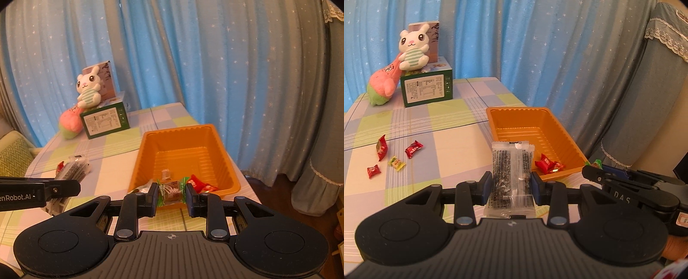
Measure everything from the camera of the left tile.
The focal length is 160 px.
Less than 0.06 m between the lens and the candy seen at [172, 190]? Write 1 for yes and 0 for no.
0

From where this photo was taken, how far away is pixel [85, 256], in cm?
4.0 cm

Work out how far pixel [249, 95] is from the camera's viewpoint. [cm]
88.9 cm

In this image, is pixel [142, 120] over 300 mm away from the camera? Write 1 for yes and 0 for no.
1

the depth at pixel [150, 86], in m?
0.935 m

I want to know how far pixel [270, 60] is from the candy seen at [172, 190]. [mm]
996 mm

